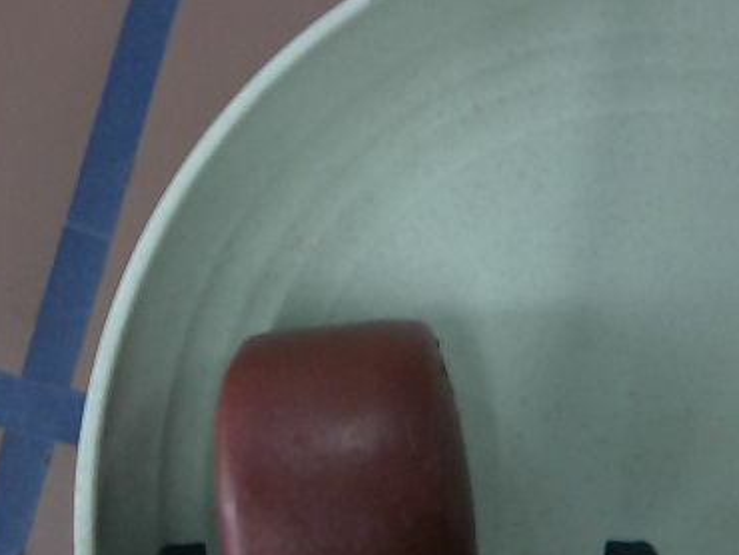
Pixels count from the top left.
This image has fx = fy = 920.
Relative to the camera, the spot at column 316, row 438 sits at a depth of 0.134 meters.
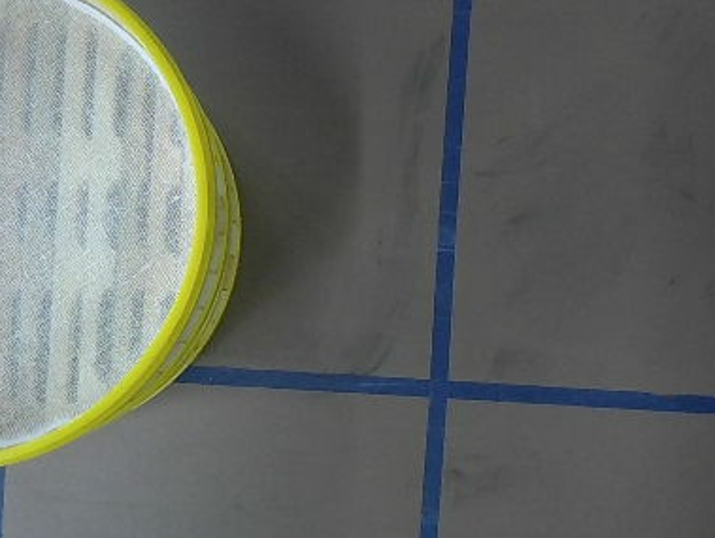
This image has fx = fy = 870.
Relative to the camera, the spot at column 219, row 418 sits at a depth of 0.480 meters.
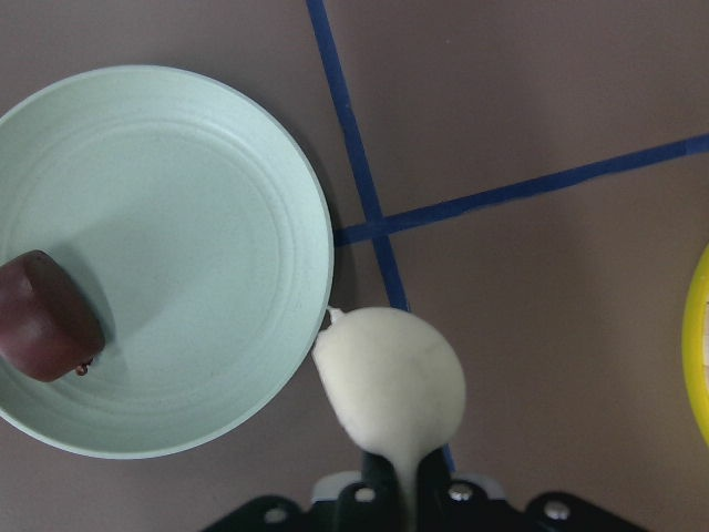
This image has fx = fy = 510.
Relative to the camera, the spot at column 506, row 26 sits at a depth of 0.308 meters.
